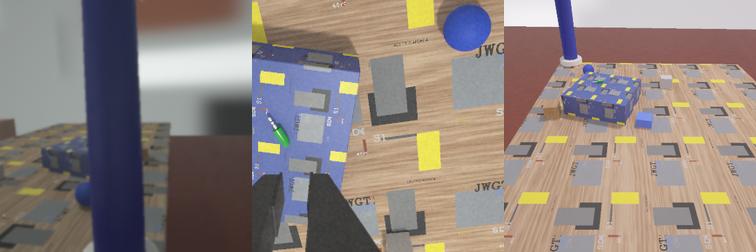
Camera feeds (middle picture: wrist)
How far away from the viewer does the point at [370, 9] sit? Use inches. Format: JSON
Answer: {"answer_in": 14.3}
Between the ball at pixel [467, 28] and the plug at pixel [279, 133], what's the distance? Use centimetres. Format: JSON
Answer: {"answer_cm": 19.6}
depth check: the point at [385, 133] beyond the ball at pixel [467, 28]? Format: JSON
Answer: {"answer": true}
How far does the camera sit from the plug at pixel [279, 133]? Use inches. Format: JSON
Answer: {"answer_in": 13.1}
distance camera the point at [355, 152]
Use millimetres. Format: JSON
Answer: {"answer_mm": 430}
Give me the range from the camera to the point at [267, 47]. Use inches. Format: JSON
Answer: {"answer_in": 13.8}
